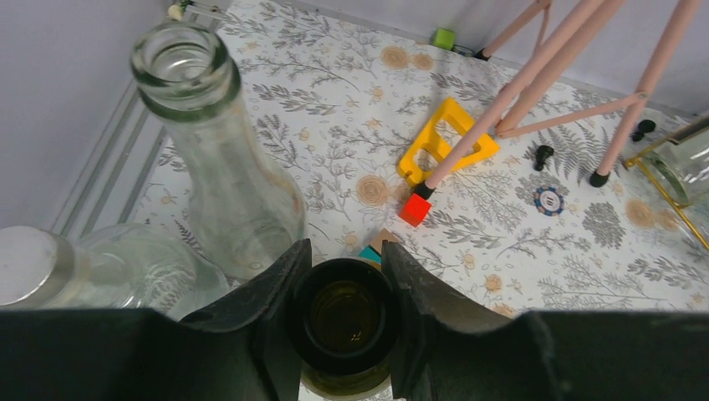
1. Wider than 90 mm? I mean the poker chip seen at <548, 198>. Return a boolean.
false
